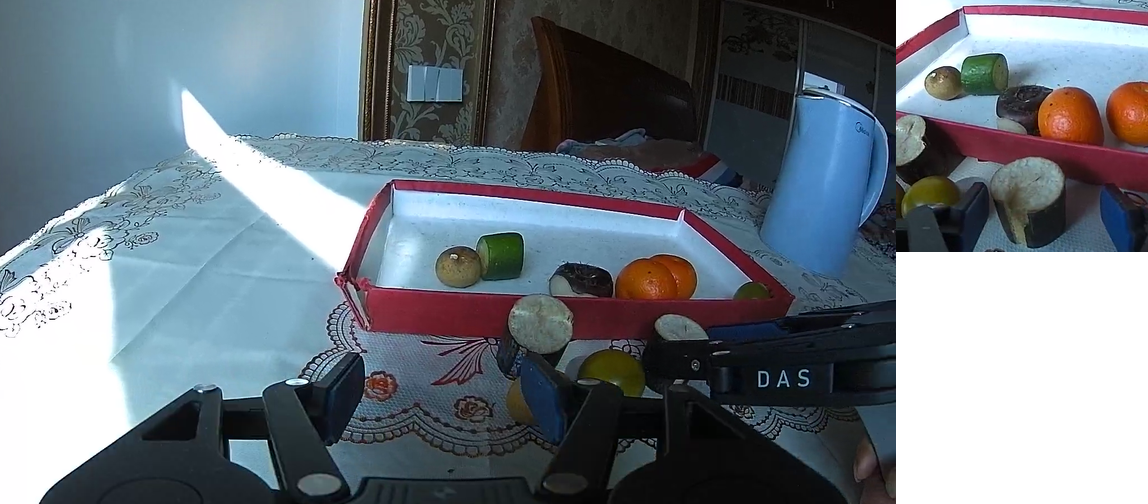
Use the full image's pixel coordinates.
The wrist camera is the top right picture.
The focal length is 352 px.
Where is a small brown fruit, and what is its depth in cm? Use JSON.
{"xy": [944, 83], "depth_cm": 26.4}
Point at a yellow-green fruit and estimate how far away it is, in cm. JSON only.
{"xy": [930, 193], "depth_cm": 16.0}
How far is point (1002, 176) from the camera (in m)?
0.14
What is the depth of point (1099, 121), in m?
0.19
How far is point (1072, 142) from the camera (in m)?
0.18
